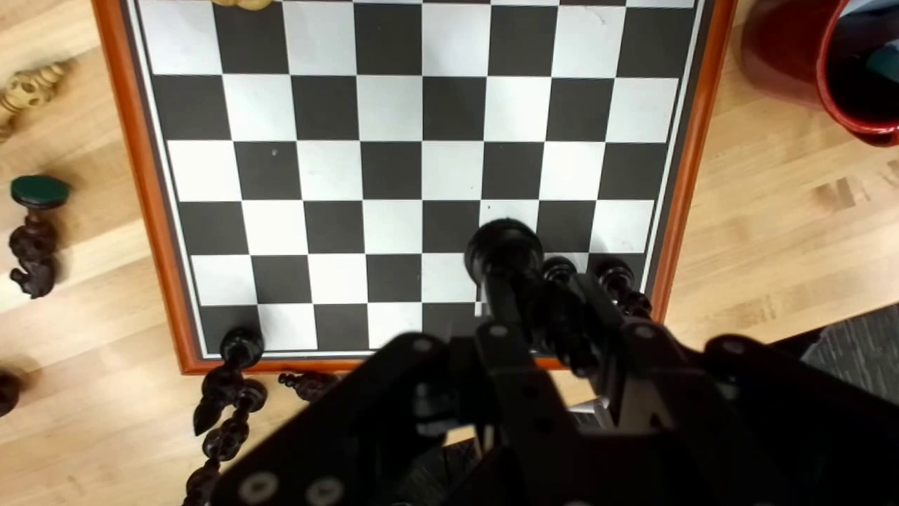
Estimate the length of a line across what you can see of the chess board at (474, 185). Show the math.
Actual size ~ 36.8 cm
Opposite edges: (138, 185), (691, 185)
Size in pixels = 691 - 138 = 553 px
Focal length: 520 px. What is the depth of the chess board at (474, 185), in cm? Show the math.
Depth = focal length * actual size / size in pixels = 520 * 36.8 / 553 = 34.6 cm
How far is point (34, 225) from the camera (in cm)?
34.2
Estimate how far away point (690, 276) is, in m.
0.40
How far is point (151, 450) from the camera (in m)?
0.46
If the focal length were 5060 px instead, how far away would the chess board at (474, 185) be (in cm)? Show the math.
Depth = focal length * actual size / size in pixels = 5060 * 36.8 / 553 = 336.7 cm
